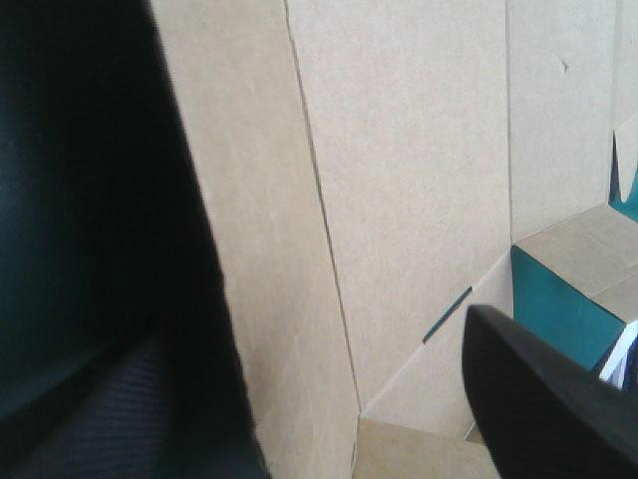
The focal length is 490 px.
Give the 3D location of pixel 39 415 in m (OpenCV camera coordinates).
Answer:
(-0.042, 0.031, 0.076)

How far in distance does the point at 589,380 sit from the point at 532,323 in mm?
299

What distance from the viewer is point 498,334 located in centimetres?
9.9

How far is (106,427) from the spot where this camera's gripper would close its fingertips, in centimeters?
5.2

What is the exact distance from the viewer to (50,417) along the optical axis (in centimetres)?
7.5

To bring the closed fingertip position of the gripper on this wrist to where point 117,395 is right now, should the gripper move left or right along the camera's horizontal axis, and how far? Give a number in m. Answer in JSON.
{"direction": "left", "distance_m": 0.037}

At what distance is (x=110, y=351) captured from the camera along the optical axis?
97 millimetres

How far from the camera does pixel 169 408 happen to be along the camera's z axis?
11.3 centimetres

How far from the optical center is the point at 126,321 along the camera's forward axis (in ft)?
0.41

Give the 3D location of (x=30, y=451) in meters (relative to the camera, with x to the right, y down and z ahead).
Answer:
(-0.038, 0.031, 0.066)

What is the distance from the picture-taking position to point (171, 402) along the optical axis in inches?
4.51

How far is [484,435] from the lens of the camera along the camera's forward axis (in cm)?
10.8

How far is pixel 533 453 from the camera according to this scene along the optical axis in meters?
0.09

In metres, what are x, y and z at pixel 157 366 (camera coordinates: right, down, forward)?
(-0.034, 0.032, 0.105)

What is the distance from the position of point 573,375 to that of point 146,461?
0.08m

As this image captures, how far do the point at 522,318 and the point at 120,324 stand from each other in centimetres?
31.4

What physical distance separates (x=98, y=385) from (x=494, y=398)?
7.6 centimetres

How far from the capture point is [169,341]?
113mm

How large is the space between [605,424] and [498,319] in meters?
0.04

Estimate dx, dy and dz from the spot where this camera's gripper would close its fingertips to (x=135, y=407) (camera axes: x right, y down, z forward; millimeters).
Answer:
(-36, 5, -25)
